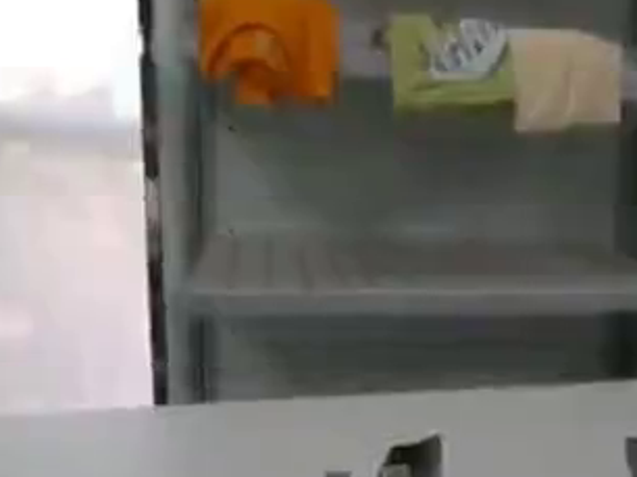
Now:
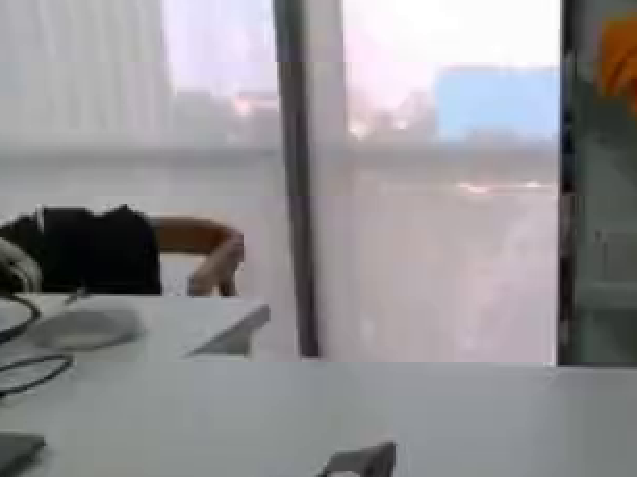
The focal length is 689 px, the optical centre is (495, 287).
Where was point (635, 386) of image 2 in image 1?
[145, 432]
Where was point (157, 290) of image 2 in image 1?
out of view
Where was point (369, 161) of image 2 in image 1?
out of view
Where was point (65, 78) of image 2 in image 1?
out of view
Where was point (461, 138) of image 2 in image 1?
[65, 114]
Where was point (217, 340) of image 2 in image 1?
out of view
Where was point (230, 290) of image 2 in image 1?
out of view
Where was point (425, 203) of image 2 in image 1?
[19, 189]
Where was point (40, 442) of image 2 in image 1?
out of view
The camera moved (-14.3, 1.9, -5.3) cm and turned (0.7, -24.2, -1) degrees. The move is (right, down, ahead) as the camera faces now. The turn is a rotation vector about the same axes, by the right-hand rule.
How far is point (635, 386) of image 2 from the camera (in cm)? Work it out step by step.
Same point in image 1: (145, 432)
Lens distortion: small
Without the rotation = (145, 432) rotated by (-0.7, 24.2, 1) degrees = (460, 422)
Shift in x = 460 - 635 = -175 px
Pixels from centre = 460 - 495 = -35 px
Depth = (focal length * move right - pixels from centre * move ahead) / shift = (689 * (-14.3) - (-35) * (-5.3)) / (-175) = (-9852.7 - 185.5) / (-175) = -10038.2 / (-175) = 57.4 cm
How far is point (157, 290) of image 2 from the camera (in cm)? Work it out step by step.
Same point in image 1: out of view, so can't triangulate
Estimated depth: about 170.5 cm
